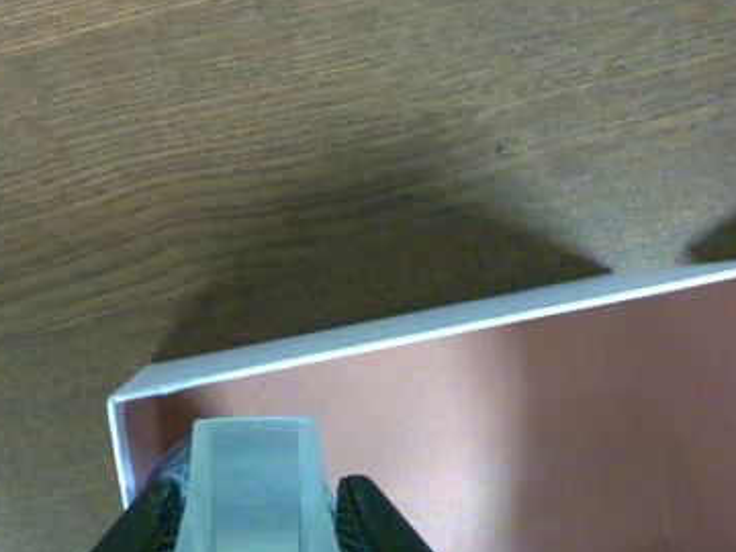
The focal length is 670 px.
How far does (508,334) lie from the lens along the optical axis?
273 mm

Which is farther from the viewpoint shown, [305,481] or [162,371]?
[162,371]

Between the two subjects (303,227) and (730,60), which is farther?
(730,60)

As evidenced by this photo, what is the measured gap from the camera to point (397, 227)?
0.871 ft

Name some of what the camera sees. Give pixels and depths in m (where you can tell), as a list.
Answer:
- container (471, 326)
- soap bottle (256, 471): 0.085 m

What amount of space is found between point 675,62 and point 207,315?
0.719ft

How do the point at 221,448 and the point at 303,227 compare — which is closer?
the point at 221,448

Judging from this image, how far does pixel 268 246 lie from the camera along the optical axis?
0.25 meters

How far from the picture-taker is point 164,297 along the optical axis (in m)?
0.24

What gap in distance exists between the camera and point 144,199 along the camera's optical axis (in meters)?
0.24

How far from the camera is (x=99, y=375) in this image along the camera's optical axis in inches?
9.36

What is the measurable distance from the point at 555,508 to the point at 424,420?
2.45 inches

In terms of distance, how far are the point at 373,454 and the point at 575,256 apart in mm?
113

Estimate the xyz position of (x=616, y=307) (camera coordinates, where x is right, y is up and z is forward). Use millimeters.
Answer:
(97, -13, 280)

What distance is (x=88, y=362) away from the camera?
237 mm

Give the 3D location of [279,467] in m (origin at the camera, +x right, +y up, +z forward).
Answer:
(-0.012, -0.025, 0.086)

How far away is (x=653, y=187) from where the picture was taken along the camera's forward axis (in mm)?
290

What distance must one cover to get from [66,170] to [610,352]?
8.83 inches
